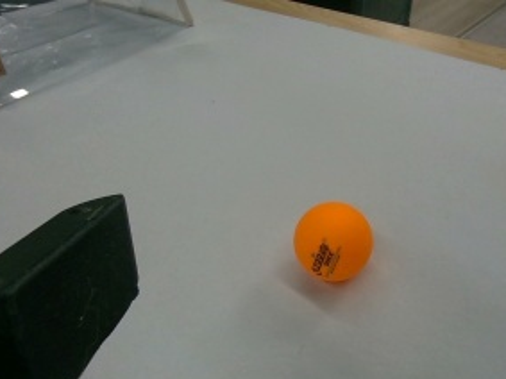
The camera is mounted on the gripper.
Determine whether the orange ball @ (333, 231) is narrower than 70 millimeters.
Yep
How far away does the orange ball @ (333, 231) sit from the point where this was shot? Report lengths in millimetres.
181 millimeters
